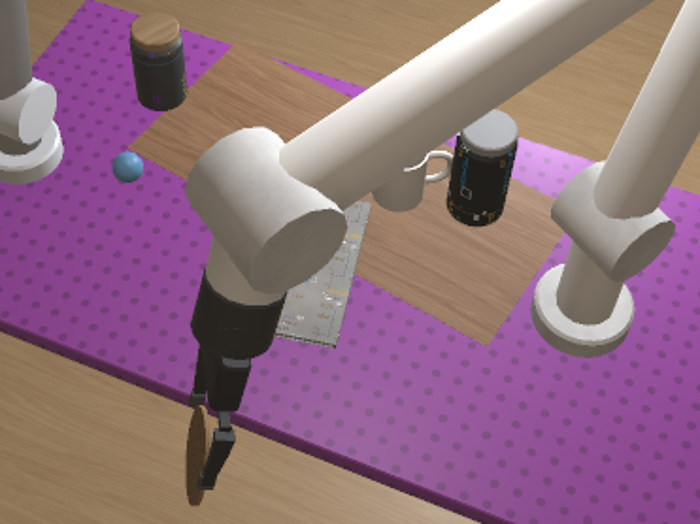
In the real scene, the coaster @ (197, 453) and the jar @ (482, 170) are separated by 52 centimetres, point to point.
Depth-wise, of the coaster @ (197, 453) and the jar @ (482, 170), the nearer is the coaster.
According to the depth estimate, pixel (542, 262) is 150 centimetres from the camera.
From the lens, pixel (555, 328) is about 141 centimetres away.
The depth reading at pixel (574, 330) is 140 centimetres.
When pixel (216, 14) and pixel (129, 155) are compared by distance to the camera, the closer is pixel (129, 155).
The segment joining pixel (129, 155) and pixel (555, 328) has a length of 57 centimetres.
